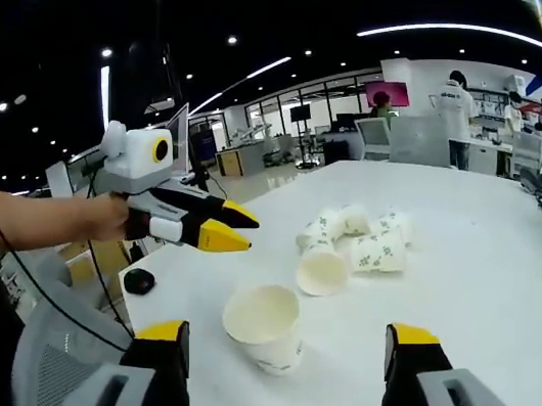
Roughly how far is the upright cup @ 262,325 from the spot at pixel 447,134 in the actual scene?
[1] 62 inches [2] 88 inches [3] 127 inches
1
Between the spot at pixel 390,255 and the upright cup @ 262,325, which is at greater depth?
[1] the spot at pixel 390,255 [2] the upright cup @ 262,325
1
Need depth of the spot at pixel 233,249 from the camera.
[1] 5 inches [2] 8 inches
2
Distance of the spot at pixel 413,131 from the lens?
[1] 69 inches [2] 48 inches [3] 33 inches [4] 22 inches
2
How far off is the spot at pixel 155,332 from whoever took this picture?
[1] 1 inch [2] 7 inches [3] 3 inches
3
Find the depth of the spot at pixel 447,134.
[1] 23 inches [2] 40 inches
2
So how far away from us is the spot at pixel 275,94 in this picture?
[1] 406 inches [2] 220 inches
2
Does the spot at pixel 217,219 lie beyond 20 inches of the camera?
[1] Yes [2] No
2
